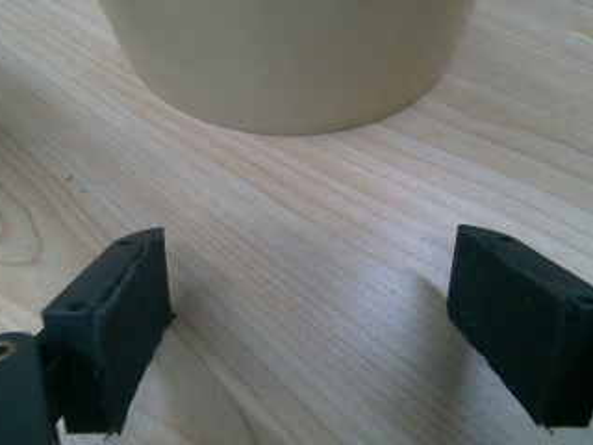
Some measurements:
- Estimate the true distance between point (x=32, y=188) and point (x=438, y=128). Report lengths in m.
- 0.130 m.
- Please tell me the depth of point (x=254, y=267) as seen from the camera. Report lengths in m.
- 0.109 m.
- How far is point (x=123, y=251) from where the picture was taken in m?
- 0.075 m.
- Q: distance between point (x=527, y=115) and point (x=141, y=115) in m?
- 0.131 m.
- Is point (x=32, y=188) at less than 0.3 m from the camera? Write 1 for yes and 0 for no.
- 1
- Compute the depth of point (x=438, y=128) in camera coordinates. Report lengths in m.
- 0.136 m.
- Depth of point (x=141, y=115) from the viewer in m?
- 0.134 m.
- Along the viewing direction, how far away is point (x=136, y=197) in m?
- 0.118 m.
